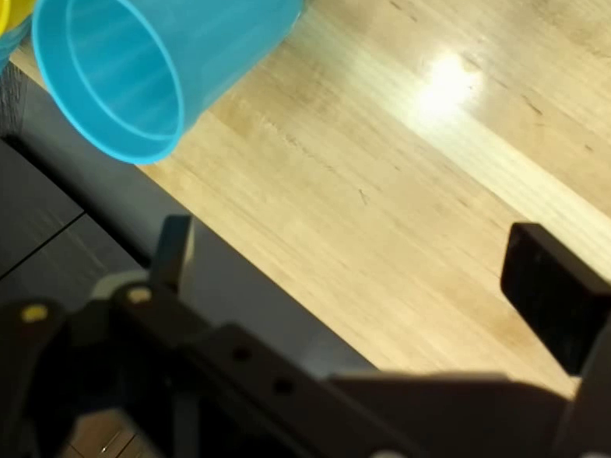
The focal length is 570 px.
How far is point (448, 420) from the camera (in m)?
0.085
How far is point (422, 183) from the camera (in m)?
0.306
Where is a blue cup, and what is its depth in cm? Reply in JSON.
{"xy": [154, 31], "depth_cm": 18.8}
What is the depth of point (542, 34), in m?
0.234
